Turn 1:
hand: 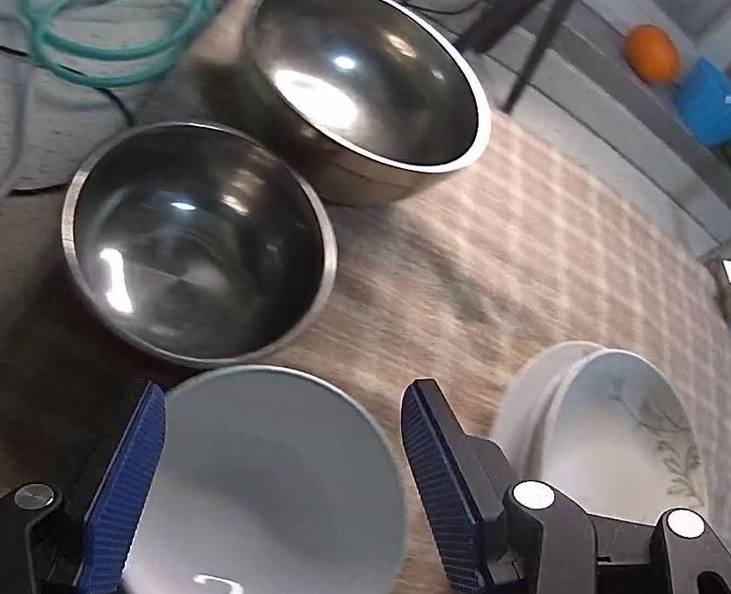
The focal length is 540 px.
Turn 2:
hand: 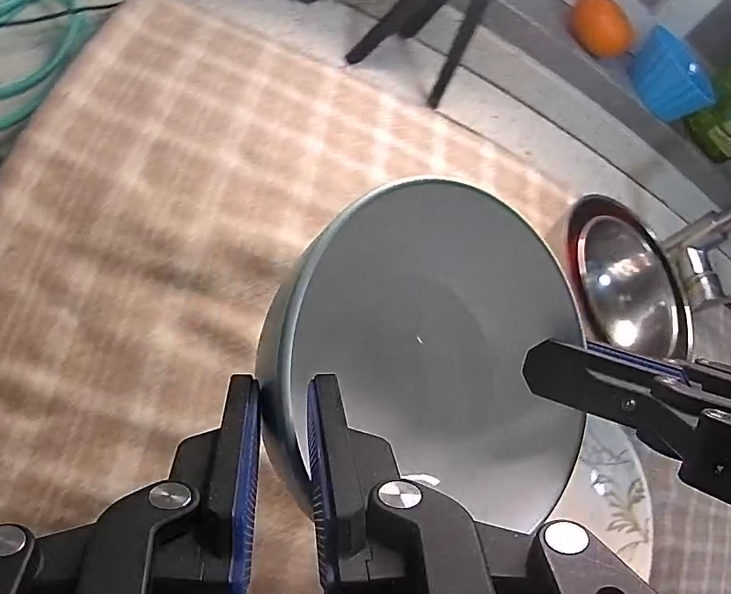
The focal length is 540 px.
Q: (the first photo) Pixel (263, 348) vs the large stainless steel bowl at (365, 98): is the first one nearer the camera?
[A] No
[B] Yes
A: [B]
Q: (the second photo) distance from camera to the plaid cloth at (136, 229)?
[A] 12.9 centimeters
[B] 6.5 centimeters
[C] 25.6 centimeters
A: [C]
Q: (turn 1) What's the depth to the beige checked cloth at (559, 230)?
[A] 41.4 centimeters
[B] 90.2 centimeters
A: [A]
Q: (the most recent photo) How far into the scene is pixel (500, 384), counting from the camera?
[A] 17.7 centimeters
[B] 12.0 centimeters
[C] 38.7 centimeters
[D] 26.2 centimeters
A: [A]
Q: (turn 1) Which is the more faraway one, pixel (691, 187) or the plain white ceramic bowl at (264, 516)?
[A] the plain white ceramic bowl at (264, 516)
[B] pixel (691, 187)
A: [B]
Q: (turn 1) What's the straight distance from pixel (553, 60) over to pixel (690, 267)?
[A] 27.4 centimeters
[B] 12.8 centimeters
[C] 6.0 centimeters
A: [A]
